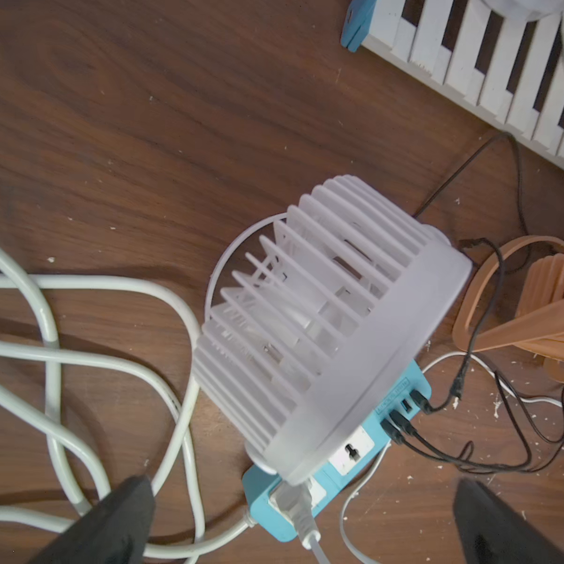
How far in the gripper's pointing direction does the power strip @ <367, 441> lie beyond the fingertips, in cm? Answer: The fingertips would draw even with the power strip @ <367, 441> after a forward move of 10.6 cm.
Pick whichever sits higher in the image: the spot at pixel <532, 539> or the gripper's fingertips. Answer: The gripper's fingertips are higher in the image.
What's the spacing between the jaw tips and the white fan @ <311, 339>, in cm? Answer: The gap between the jaw tips and the white fan @ <311, 339> is about 4.3 cm.
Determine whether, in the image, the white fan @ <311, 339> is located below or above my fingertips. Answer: In the image, the white fan @ <311, 339> is above the fingertips.
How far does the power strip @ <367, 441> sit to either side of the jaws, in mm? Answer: To line the gripper up with the power strip @ <367, 441>, it needs to move 52 mm to the right.
